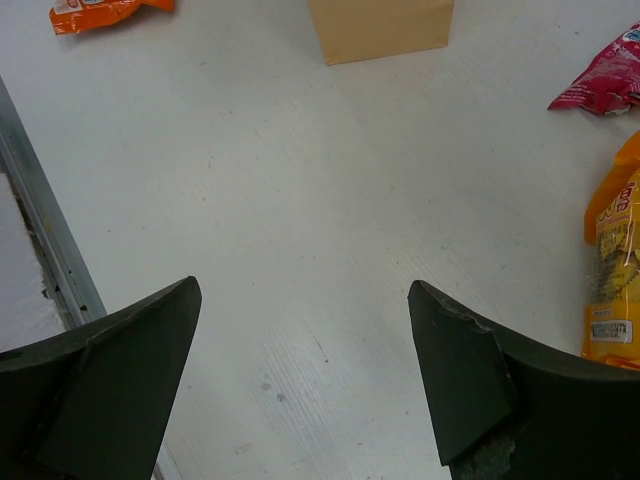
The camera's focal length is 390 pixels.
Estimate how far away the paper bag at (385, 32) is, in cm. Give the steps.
Actual span ≈ 11.3 cm
Edges: (317, 32), (448, 32)
Span in the image = 448 − 317 = 131 px
Distance = focal length × actual span ÷ span in the image = 390 × 11.3 ÷ 131 = 33.6 cm
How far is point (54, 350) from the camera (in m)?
0.080
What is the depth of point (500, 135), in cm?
32.5
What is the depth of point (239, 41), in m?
0.393
